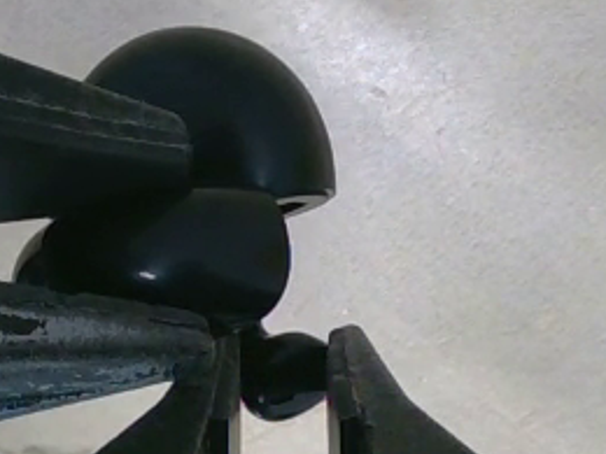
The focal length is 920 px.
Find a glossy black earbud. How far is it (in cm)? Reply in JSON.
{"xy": [259, 138], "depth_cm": 12.6}
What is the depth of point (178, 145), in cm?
11.3
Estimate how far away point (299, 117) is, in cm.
13.0
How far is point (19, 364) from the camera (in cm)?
9.2
